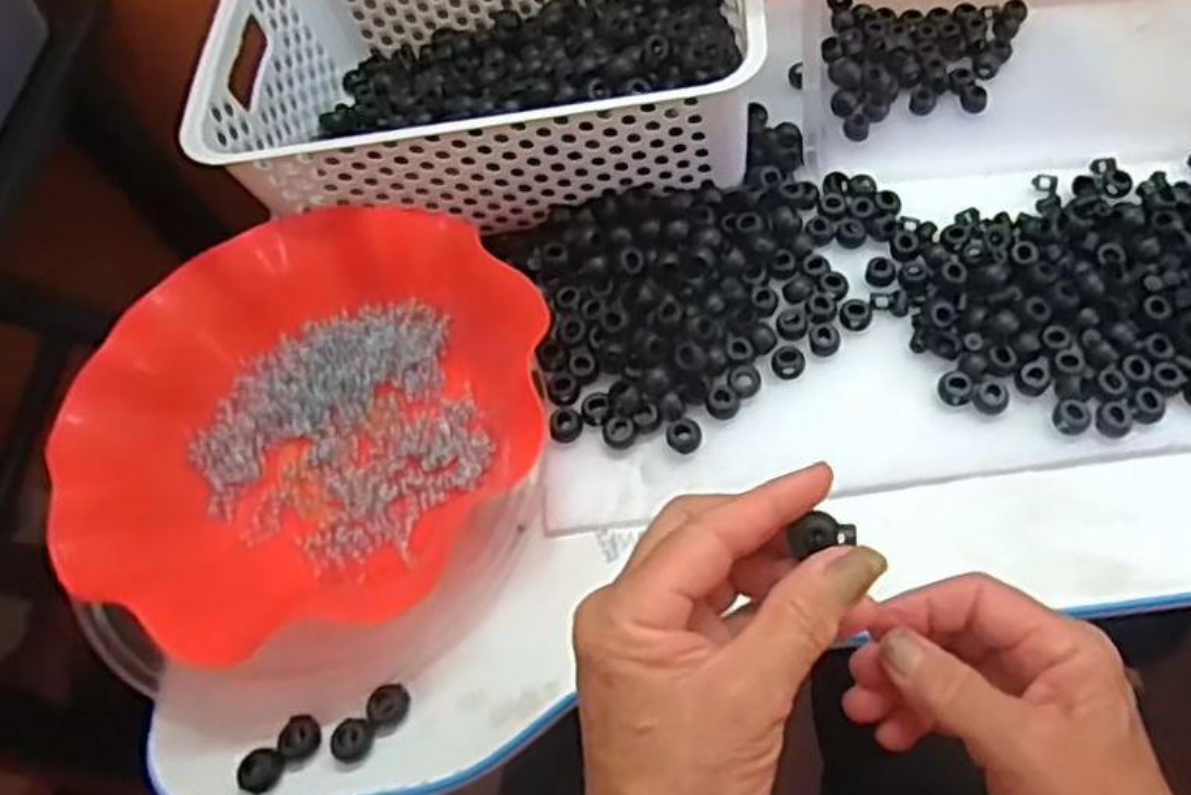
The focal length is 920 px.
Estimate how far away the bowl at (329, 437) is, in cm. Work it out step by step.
Edge pixels: (48, 437), (546, 437)
Real span ≈ 25.0 cm
Span in pixels = 546 - 48 = 498 px
Distance = focal length × real span / span in pixels = 920 × 25.0 / 498 = 46.2 cm
